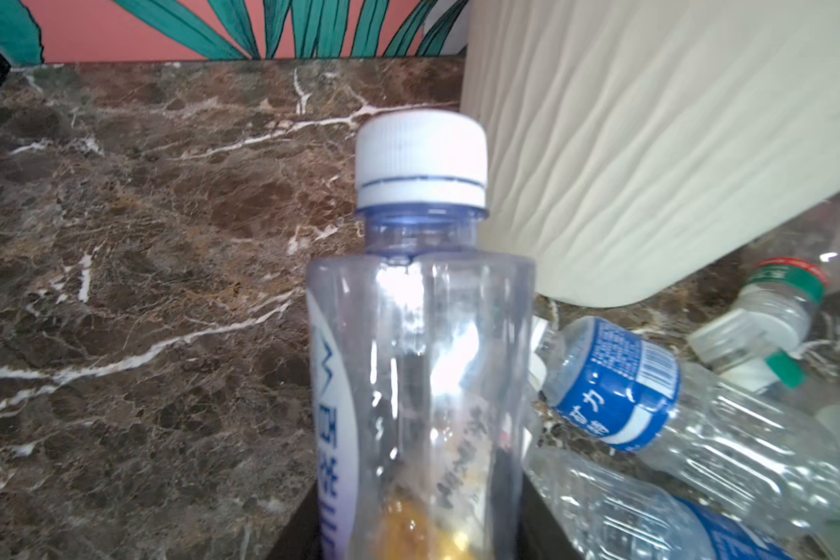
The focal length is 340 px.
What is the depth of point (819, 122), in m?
0.12
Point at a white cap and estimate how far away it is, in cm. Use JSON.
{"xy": [419, 148], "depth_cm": 6.4}
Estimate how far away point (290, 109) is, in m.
0.35
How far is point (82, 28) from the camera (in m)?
0.36
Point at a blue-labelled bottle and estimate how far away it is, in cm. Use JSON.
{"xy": [746, 448], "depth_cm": 16.5}
